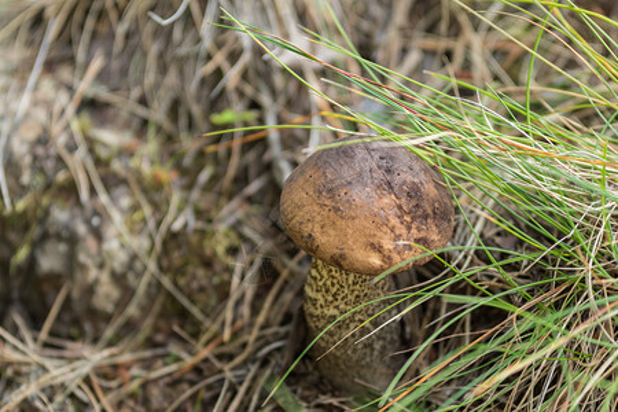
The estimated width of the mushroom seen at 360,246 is 52 mm.
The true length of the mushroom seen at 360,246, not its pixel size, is 84 mm.
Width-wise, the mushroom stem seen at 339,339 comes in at 33 mm.
